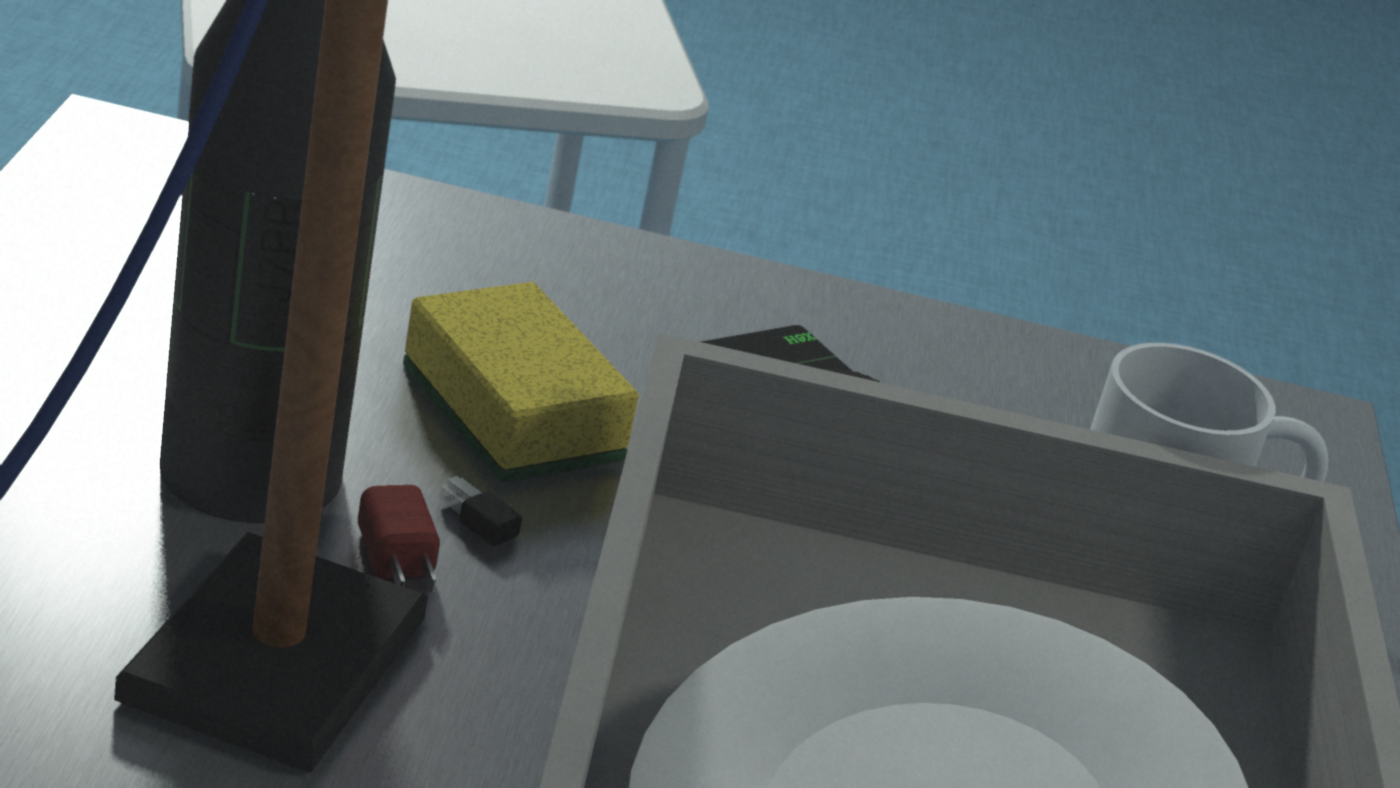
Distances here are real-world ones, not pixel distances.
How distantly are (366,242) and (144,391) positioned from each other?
16.4 cm

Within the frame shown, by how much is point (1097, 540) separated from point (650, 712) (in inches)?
8.97

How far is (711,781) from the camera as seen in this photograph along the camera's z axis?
33.06 inches

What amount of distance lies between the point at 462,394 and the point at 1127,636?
1.000 feet

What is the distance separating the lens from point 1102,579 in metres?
1.030

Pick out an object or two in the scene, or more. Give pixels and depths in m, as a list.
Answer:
- plug (481, 511): 0.983 m

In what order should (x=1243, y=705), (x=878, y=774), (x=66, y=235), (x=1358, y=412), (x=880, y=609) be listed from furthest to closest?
(x=1358, y=412)
(x=66, y=235)
(x=1243, y=705)
(x=880, y=609)
(x=878, y=774)

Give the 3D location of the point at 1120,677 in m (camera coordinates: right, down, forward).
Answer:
(0.155, 0.105, 0.878)

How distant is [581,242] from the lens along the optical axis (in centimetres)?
122.0

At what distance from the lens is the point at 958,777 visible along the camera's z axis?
85.0cm

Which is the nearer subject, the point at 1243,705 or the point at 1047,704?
the point at 1047,704

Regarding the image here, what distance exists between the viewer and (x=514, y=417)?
3.300 feet

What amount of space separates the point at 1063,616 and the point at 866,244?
6.181 ft

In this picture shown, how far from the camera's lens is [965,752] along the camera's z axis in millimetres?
860

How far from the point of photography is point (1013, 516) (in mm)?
1019

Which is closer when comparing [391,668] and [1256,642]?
[391,668]

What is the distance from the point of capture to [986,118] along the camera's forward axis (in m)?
3.265

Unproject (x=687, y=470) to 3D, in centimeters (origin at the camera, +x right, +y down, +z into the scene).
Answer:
(-0.5, 3.3, 102.5)
